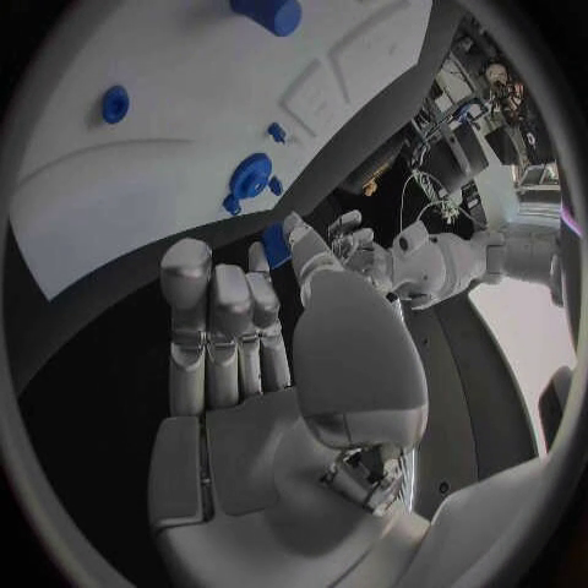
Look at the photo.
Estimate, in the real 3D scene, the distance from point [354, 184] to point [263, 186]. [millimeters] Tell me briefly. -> The vector from point [354, 184] to point [263, 186] has a length of 1363 millimeters.
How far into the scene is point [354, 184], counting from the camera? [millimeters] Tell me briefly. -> In camera coordinates, point [354, 184] has a depth of 1242 millimeters.
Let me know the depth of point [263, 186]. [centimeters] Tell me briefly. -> In this image, the depth of point [263, 186] is roughly 20 centimeters.
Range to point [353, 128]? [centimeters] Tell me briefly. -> The camera is separated from point [353, 128] by 26 centimeters.
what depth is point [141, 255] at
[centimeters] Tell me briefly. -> Point [141, 255] lies at roughly 16 centimeters from the camera.
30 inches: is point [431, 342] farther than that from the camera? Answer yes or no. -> Yes
